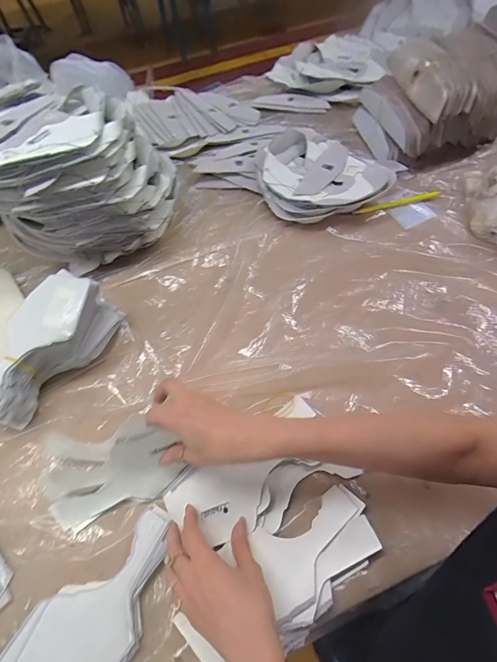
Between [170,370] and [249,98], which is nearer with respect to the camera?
[170,370]

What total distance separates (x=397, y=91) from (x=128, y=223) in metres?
0.546

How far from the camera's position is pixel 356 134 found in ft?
2.518

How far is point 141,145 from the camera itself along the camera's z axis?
1.781 feet

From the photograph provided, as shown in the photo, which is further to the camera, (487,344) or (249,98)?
(249,98)

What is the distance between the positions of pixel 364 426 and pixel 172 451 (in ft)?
0.696

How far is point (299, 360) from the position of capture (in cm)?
49.4

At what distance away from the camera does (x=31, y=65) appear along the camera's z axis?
1.011 metres

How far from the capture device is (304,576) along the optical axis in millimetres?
363

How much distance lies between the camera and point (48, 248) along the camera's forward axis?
0.576 metres

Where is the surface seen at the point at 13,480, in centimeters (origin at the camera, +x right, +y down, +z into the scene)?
(-29.9, 19.0, 44.4)

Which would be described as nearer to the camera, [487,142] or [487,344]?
[487,344]

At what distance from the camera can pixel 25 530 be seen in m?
0.415

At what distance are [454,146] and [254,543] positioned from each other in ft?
2.630

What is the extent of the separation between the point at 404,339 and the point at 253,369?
0.727ft

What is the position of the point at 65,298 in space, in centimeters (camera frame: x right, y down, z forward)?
(-24.2, -4.4, 46.4)

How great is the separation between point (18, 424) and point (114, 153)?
39.7 cm

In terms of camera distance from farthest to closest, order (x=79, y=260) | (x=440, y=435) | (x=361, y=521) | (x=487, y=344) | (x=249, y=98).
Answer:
(x=249, y=98)
(x=79, y=260)
(x=487, y=344)
(x=361, y=521)
(x=440, y=435)

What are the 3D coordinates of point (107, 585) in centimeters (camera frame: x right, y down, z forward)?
(-14.9, 26.9, 37.0)

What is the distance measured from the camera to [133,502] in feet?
1.384

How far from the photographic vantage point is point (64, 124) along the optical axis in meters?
0.479

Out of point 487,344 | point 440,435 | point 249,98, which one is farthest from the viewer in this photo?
point 249,98

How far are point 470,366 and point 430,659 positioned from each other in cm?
32.8
